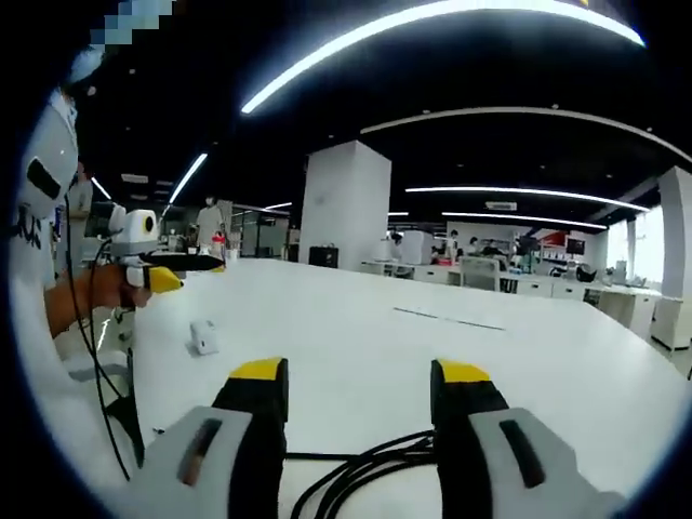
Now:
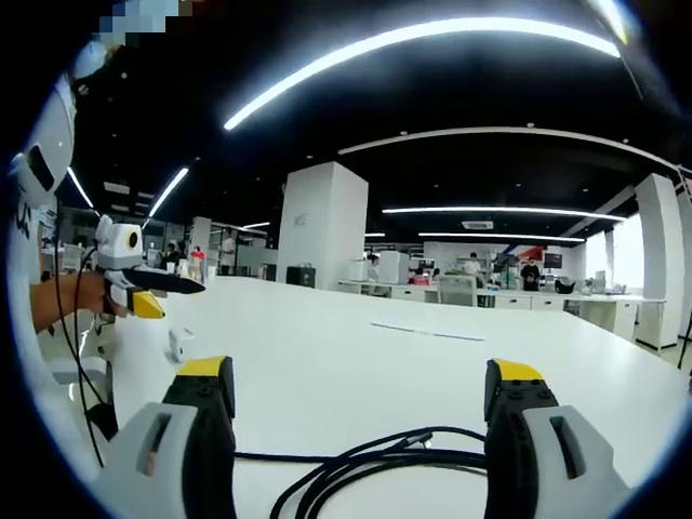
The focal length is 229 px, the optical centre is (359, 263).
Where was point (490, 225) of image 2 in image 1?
[513, 206]
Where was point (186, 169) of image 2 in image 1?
[205, 154]
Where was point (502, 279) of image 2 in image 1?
[524, 263]
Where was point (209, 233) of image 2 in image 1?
[230, 215]
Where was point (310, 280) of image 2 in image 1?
[333, 260]
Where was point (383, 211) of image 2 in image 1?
[406, 190]
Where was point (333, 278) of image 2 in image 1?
[356, 258]
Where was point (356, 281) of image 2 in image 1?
[379, 261]
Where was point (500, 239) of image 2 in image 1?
[523, 221]
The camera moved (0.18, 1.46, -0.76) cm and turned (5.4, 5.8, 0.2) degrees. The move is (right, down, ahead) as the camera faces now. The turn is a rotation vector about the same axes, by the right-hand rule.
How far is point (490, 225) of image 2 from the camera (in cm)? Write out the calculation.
Same point in image 1: (513, 206)
Lens distortion: too large to triangulate
Estimated depth ≈ 457.5 cm
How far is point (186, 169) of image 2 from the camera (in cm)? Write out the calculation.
Same point in image 1: (205, 154)
Lens distortion: too large to triangulate
Estimated depth ≈ 308.4 cm
